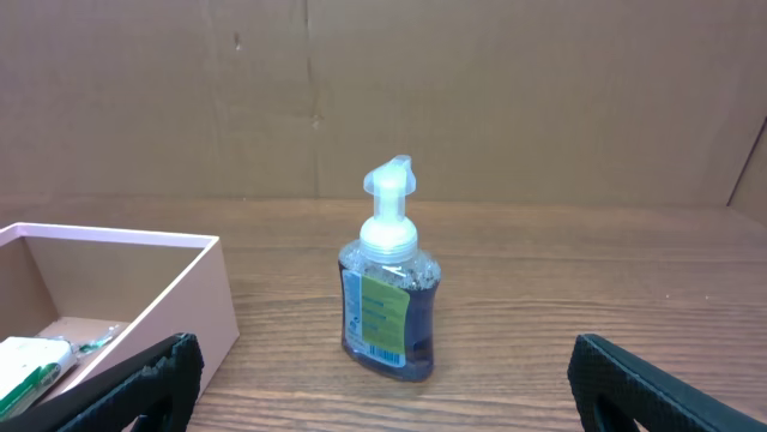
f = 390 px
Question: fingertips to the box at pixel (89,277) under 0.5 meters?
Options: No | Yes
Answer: Yes

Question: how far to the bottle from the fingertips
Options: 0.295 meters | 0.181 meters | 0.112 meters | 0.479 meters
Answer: 0.181 meters

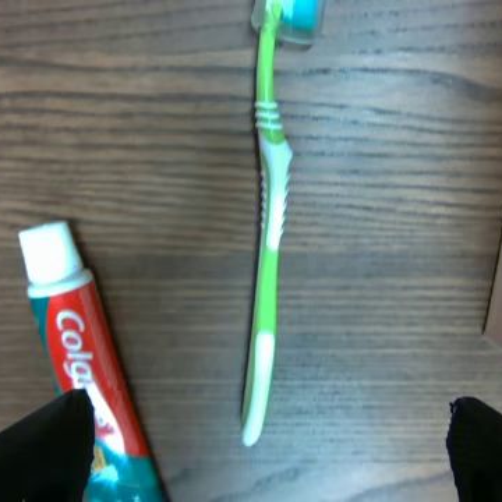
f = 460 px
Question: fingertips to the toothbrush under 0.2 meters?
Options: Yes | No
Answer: Yes

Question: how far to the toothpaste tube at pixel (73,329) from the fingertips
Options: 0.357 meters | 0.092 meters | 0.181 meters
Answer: 0.092 meters

